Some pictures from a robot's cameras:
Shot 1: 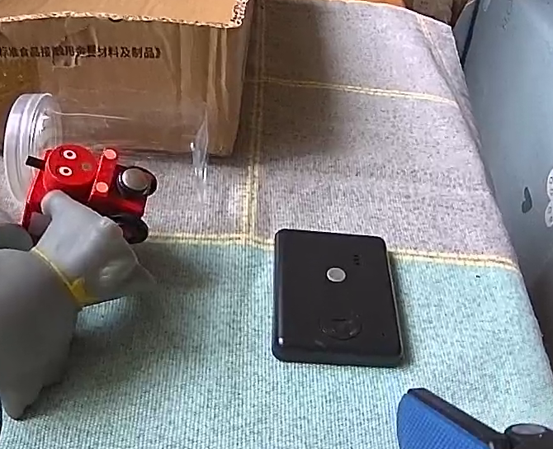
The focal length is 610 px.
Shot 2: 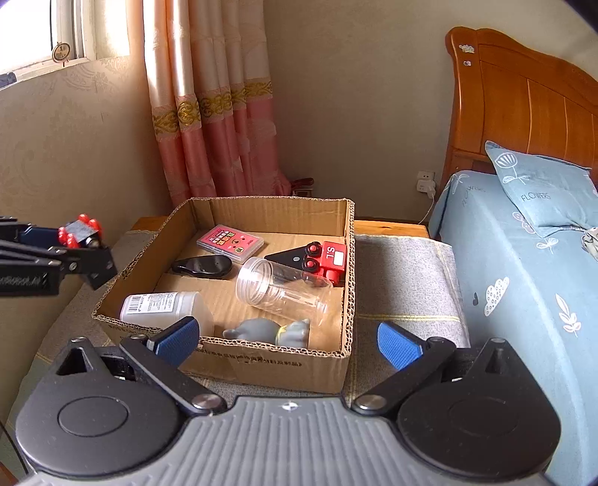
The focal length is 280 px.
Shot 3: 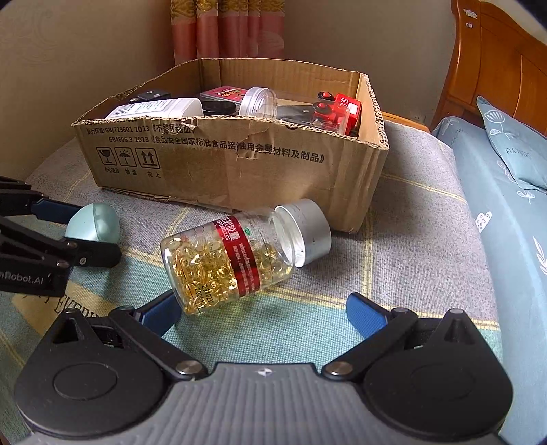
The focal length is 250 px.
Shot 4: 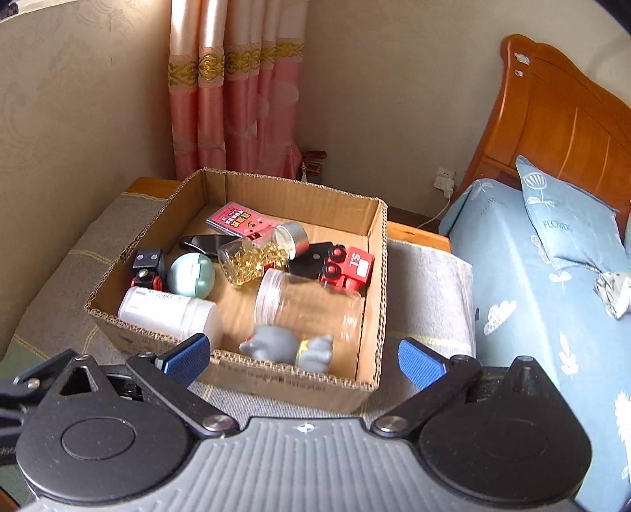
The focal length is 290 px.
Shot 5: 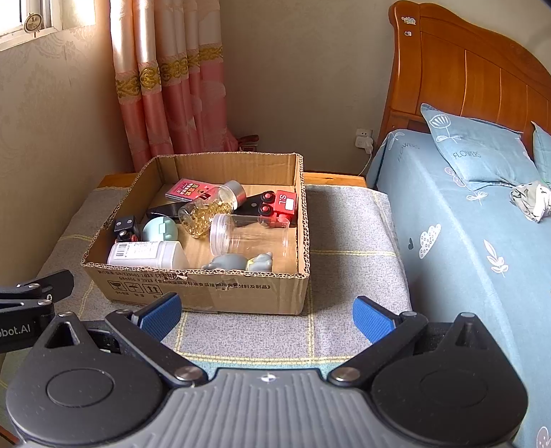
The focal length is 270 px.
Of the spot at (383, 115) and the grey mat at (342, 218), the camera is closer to the grey mat at (342, 218).
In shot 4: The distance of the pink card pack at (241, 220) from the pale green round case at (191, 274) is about 116mm.
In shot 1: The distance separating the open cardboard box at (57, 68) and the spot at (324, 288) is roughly 163mm.
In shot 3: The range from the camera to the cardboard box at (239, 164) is 158mm.
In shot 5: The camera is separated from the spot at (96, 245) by 266mm.
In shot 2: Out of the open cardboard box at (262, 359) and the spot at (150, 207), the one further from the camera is the spot at (150, 207).
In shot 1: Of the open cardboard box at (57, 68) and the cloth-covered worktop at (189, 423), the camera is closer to the cloth-covered worktop.
